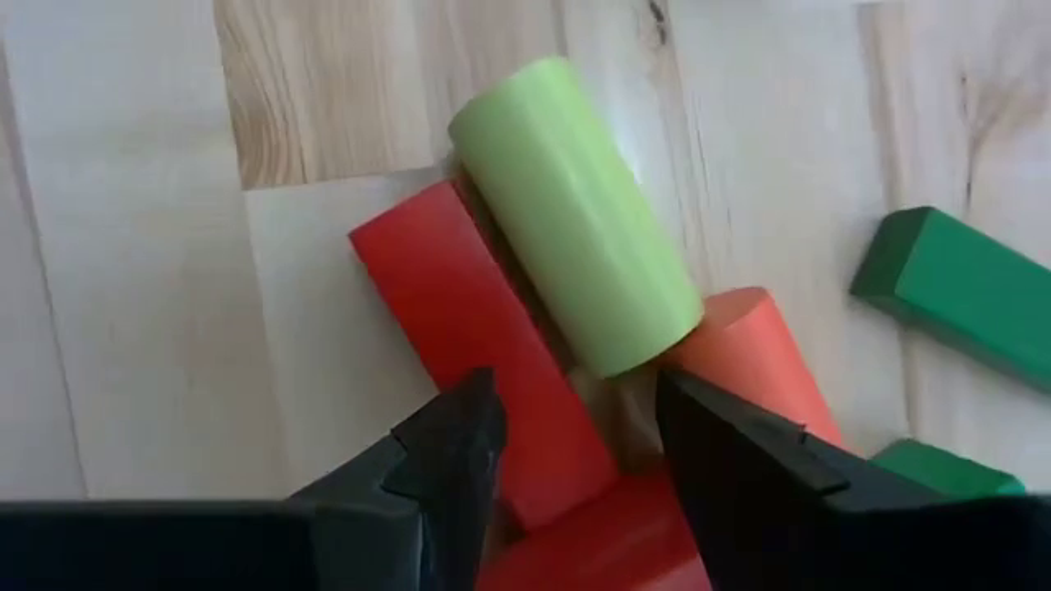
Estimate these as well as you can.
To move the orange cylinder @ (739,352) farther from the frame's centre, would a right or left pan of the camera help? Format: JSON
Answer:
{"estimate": "left"}
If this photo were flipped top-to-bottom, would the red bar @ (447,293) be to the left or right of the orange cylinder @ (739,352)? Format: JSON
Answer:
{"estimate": "left"}
